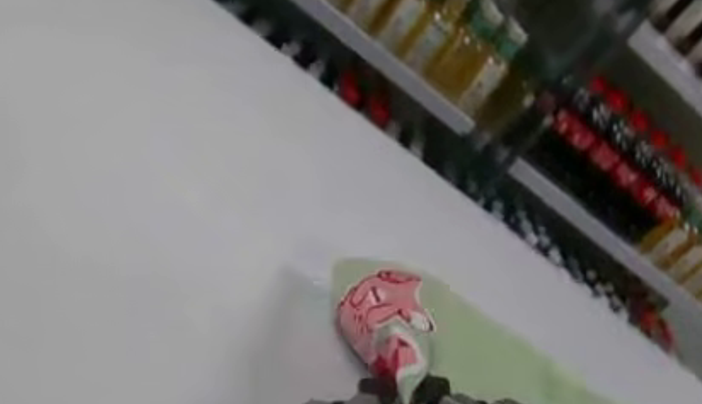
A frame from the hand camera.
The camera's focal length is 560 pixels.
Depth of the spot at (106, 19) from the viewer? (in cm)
I'd say 34.9 centimeters.
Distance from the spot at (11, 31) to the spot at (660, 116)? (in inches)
The distance is about 63.0 inches.
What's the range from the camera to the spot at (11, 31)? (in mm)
It's about 286 millimeters away.
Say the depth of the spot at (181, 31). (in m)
0.403 meters, roughly.
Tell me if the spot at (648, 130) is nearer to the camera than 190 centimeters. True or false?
True
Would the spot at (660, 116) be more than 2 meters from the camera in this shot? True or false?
False
